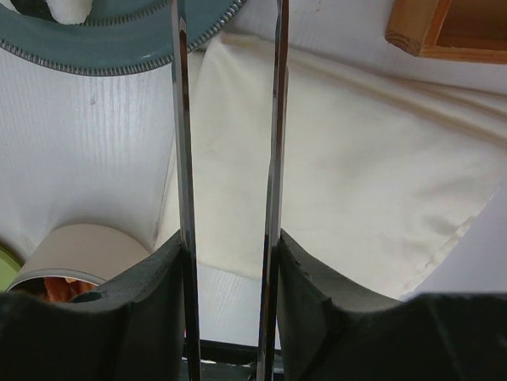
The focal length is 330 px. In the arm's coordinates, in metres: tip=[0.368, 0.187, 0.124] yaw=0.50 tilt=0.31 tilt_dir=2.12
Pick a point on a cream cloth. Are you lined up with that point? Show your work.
Cream cloth: at (394, 162)
Where the gripper would land: (233, 142)
Gap right in the picture ≈ 0.111 m
Gap up in the picture ≈ -0.009 m
Picture right, in the arm's axes = (cos(yaw), sin(yaw)) = (cos(0.50), sin(0.50)) = (0.878, 0.479)
Picture up, in the arm's axes = (-sin(yaw), cos(yaw)) = (-0.479, 0.878)
Move = gap right × picture right + gap up × picture up = 0.111 × (0.878, 0.479) + (-0.009) × (-0.479, 0.878) = (0.102, 0.045) m
New position = tip + move = (0.368, 0.187) + (0.102, 0.045) = (0.470, 0.232) m
Length of the move = √(0.102² + 0.045²) = 0.111 m
Lined up (within 0.02 m)? 0.111 ≥ 0.02, so no
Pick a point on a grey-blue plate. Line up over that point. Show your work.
Grey-blue plate: at (125, 36)
Where the gripper would land: (233, 142)
Gap right in the picture ≈ -0.063 m
Gap up in the picture ≈ 0.068 m
Picture right, in the arm's axes = (cos(yaw), sin(yaw)) = (cos(0.50), sin(0.50)) = (0.878, 0.479)
Picture up, in the arm's axes = (-sin(yaw), cos(yaw)) = (-0.479, 0.878)
Move = gap right × picture right + gap up × picture up = -0.063 × (0.878, 0.479) + 0.068 × (-0.479, 0.878) = (-0.088, 0.030) m
New position = tip + move = (0.368, 0.187) + (-0.088, 0.030) = (0.280, 0.217) m
Length of the move = √((-0.088)² + 0.030²) = 0.093 m
Already lined up (within 0.02 m)? 0.093 ≥ 0.02, so no
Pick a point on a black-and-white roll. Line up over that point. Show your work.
Black-and-white roll: at (66, 6)
Where the gripper would land: (233, 142)
Gap right in the picture ≈ -0.085 m
Gap up in the picture ≈ 0.084 m
Picture right, in the arm's axes = (cos(yaw), sin(yaw)) = (cos(0.50), sin(0.50)) = (0.878, 0.479)
Picture up, in the arm's axes = (-sin(yaw), cos(yaw)) = (-0.479, 0.878)
Move = gap right × picture right + gap up × picture up = -0.085 × (0.878, 0.479) + 0.084 × (-0.479, 0.878) = (-0.115, 0.033) m
New position = tip + move = (0.368, 0.187) + (-0.115, 0.033) = (0.253, 0.220) m
Length of the move = √((-0.115)² + 0.033²) = 0.120 m
Already lined up (within 0.02 m)? 0.120 ≥ 0.02, so no
